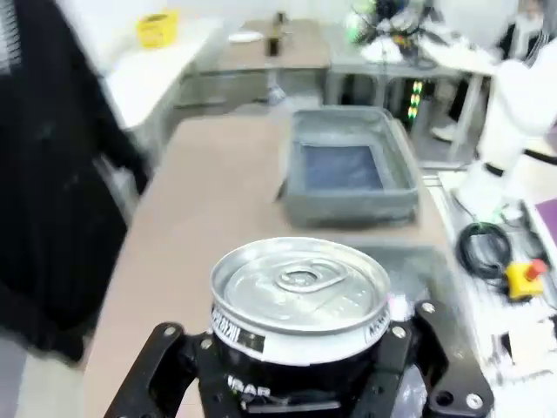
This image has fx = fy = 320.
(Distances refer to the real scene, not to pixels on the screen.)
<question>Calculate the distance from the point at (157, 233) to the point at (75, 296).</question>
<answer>8.6 inches</answer>
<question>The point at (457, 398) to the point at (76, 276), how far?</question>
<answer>24.8 inches</answer>
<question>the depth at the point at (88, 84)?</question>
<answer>21.1 inches</answer>
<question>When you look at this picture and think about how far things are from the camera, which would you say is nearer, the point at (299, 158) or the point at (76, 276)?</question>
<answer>the point at (76, 276)</answer>
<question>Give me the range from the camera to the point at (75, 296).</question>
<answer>20.2 inches</answer>
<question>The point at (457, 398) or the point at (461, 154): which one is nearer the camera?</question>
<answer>the point at (457, 398)</answer>
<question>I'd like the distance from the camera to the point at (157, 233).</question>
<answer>21.8 inches</answer>
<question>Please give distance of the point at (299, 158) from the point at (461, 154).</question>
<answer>75.2 inches</answer>
